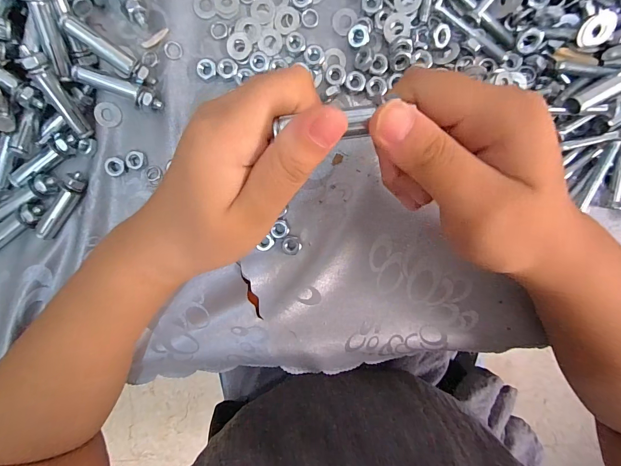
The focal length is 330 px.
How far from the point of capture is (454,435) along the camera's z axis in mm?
265

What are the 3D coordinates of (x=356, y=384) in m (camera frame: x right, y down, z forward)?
(0.046, 0.155, 0.329)

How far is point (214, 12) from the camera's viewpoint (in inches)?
8.59

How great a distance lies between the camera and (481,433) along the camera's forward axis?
0.955 feet

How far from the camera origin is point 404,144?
0.122 meters

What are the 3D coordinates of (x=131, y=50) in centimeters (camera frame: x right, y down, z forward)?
(-12.2, -12.4, 21.9)

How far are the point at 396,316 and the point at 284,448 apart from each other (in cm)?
16.2

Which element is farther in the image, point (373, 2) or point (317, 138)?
point (373, 2)

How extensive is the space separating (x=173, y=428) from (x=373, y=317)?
3.653ft

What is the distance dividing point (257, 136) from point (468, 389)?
37.1 cm

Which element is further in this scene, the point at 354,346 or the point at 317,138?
the point at 354,346

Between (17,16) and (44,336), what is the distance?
200 mm

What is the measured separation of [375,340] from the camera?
24.1cm

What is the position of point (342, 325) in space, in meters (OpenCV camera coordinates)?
(0.023, 0.069, 0.240)

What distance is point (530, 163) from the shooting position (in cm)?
12.2

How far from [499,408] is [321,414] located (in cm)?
20.9

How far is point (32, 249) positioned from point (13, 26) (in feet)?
0.478

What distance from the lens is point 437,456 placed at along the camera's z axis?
0.234m

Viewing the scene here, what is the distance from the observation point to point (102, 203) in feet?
0.738

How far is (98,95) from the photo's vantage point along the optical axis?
0.218m

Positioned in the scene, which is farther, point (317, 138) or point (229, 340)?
point (229, 340)
